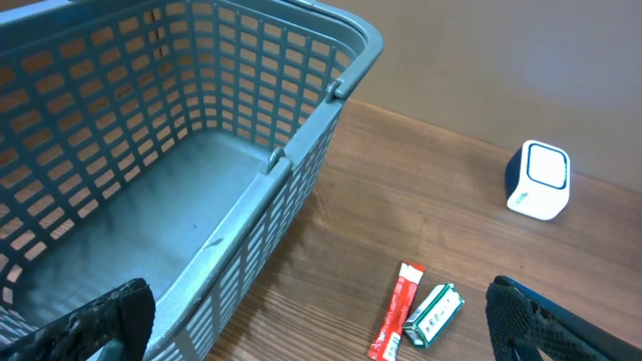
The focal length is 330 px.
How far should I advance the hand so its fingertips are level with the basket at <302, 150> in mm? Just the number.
133
